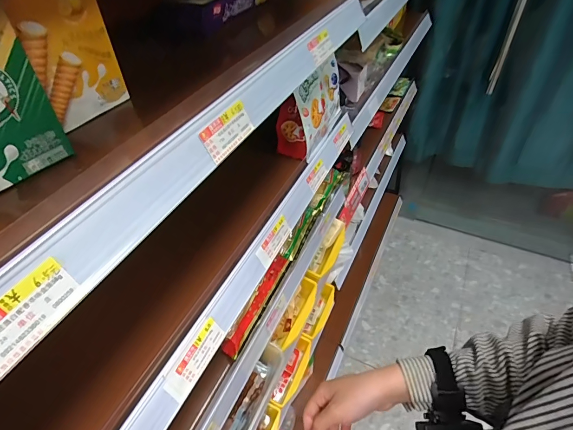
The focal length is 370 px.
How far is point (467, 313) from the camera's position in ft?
5.087

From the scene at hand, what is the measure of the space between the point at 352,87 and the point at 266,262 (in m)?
0.515

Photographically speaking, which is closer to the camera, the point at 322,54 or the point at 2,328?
the point at 2,328

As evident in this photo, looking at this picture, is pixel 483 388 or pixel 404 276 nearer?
pixel 483 388

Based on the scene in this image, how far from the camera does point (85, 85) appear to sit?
0.958 ft

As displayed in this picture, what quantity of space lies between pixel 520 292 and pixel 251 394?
1447mm

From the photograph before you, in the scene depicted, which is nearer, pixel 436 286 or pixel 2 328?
pixel 2 328

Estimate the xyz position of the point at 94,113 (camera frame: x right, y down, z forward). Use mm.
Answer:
(-162, -86, 309)

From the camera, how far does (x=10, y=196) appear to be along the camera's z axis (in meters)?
0.243

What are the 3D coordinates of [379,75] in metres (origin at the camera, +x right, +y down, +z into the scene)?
(0.230, -0.346, 0.908)

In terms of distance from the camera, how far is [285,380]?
87.7cm

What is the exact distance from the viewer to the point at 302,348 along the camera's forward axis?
982 millimetres

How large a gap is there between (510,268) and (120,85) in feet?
6.129

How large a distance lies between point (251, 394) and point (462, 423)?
0.364 meters

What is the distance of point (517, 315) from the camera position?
1.559 m

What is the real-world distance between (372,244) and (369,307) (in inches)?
12.05

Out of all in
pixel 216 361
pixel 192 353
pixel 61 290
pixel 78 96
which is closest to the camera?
pixel 61 290

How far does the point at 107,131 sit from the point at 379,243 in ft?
5.235

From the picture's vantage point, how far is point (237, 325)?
534 millimetres

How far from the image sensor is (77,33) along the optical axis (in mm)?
276

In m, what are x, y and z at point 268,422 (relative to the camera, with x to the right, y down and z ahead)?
(-0.042, 0.472, 0.833)

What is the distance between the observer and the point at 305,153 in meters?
0.590

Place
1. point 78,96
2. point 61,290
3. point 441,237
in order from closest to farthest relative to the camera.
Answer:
point 61,290 < point 78,96 < point 441,237
